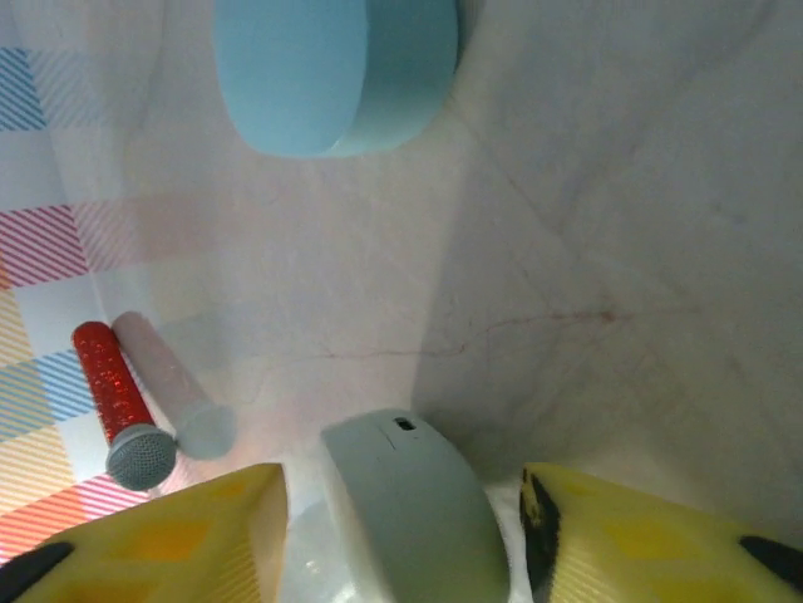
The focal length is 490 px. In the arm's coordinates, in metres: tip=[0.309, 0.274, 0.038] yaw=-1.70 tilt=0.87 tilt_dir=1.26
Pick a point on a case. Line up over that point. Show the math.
Case: at (404, 515)
Spot straight below the gripper: (403, 489)
Offset right in the image ~ 0.003 m
Offset up in the image ~ -0.003 m
Image right, in the arm's axes = (cos(yaw), sin(yaw)) = (cos(-1.70), sin(-1.70)) = (-0.129, -0.992)
Image up, in the arm's axes = (-sin(yaw), cos(yaw)) = (0.992, -0.129)
Move = offset right * image right + offset up * image up = 0.003 * (-0.129, -0.992) + (-0.003) * (0.992, -0.129) = (-0.003, -0.003) m
Target = tip + move = (0.309, 0.274) + (-0.003, -0.003) = (0.306, 0.271) m
Distance to move = sqrt((-0.003)**2 + (-0.003)**2) = 0.004 m
Already lined up (within 0.02 m)? 0.004 < 0.02, so yes
